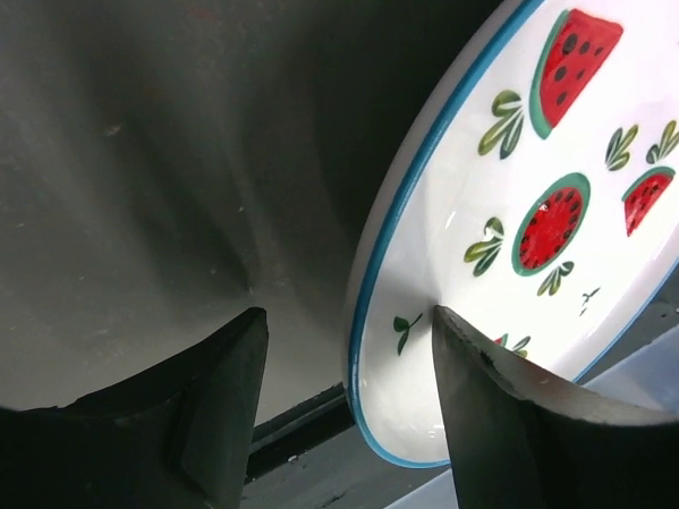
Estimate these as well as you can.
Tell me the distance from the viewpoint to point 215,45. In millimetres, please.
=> about 105 millimetres
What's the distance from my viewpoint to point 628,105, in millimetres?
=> about 149 millimetres
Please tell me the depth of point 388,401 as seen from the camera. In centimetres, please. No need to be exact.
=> about 15 centimetres
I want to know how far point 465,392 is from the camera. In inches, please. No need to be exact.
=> about 4 inches
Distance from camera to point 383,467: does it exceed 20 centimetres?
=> yep
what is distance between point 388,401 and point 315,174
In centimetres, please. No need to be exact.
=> about 8 centimetres
